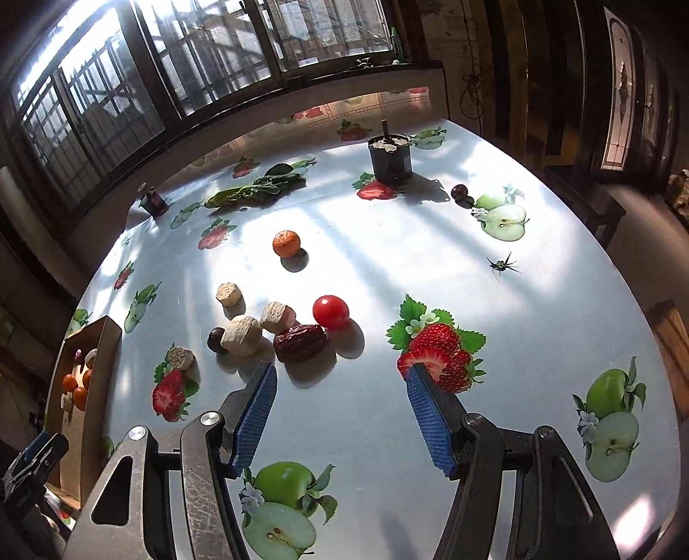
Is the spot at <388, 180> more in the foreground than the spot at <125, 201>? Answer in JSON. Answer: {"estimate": true}
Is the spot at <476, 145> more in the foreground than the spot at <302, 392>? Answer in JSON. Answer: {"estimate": false}
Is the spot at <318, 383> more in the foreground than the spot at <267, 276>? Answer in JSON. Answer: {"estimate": true}
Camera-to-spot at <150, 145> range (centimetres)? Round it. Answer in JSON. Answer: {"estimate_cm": 103}
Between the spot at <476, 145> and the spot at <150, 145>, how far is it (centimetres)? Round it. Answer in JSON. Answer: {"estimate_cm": 161}
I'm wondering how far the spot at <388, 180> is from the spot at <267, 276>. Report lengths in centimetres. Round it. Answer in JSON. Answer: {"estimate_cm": 21}
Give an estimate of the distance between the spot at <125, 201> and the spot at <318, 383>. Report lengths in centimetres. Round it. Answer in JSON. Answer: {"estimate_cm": 170}
